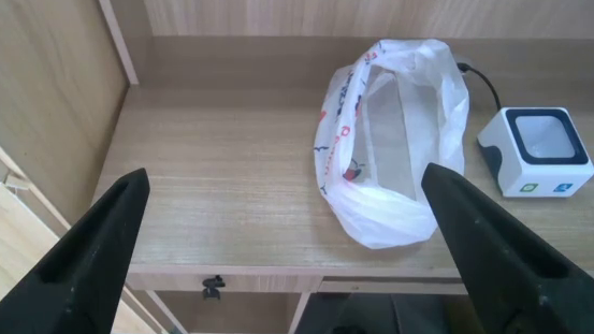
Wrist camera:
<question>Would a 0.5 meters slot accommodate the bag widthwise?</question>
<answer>yes</answer>
